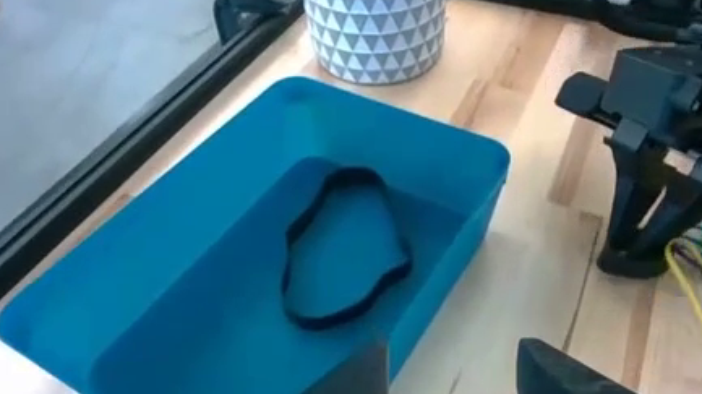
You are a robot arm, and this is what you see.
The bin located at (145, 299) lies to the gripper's left.
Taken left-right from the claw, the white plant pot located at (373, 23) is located 3.9 cm to the left.
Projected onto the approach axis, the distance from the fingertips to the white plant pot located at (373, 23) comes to 38.7 cm.
